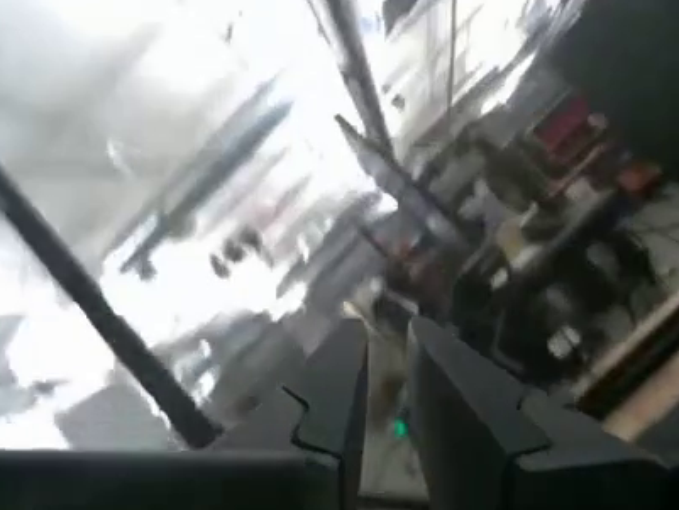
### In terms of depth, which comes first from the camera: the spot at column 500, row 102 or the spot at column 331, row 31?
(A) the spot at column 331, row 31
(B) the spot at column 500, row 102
A

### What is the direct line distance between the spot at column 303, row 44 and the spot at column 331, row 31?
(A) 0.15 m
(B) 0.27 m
B

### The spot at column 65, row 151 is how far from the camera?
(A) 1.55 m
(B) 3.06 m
B

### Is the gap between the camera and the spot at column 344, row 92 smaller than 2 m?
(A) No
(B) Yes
A

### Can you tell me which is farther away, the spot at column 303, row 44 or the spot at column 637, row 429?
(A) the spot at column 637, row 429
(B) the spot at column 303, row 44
B

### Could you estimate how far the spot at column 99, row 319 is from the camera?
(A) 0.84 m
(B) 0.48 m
A

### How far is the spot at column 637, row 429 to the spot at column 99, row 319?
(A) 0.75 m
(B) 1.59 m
A

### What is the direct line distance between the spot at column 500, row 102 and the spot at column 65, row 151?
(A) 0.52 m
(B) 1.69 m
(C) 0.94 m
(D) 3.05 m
D

